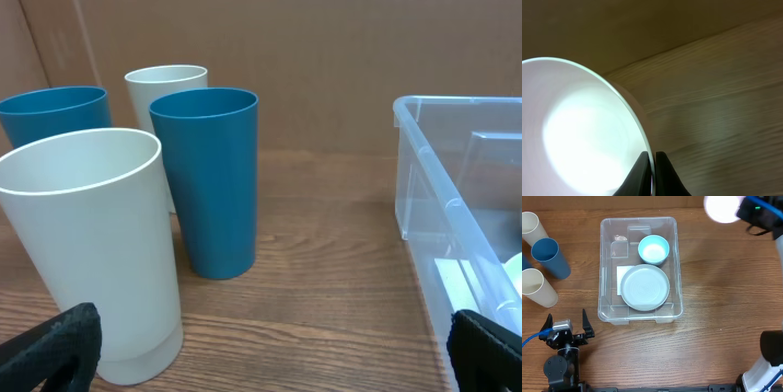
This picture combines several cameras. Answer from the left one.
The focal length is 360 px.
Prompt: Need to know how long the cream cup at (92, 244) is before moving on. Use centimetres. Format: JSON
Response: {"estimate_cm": 17.7}

